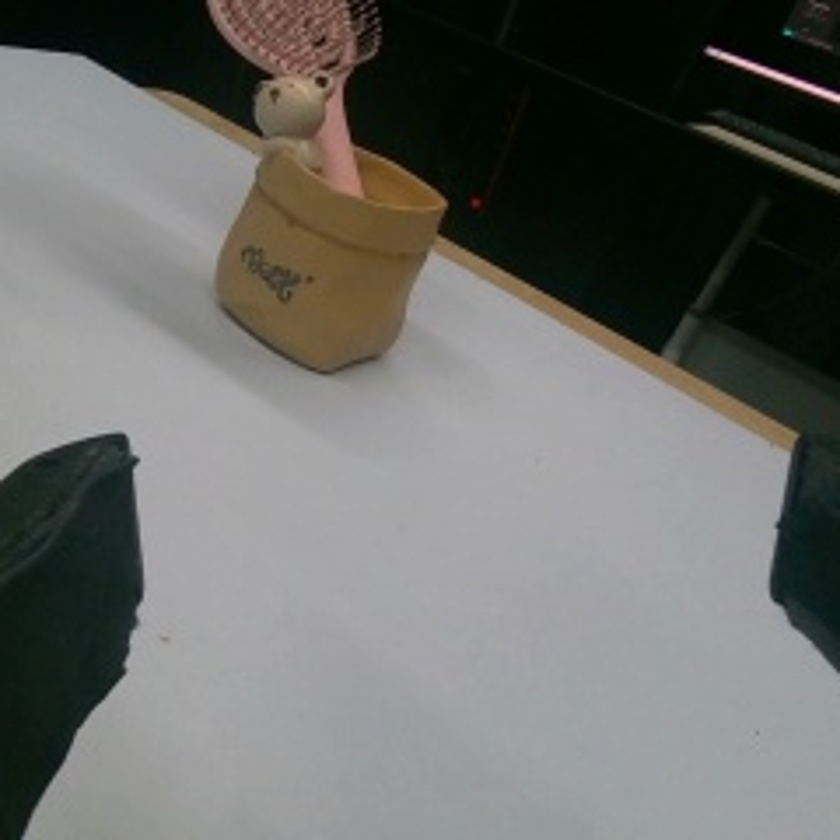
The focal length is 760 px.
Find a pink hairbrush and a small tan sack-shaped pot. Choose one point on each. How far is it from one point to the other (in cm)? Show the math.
Pink hairbrush: pixel (299, 36), depth: about 31.4 cm
Small tan sack-shaped pot: pixel (327, 250), depth: about 29.3 cm
Difference in the image plane: about 9.5 cm
Depth difference = 31.4 - 29.3 = 2.1 cm
Total distance = sqrt(difference in the image plane^2 + depth difference^2) = sqrt(9.5^2 + 2.1^2) = 9.7 cm
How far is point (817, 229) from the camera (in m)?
1.540
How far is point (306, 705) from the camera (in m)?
0.185
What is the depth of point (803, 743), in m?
0.229
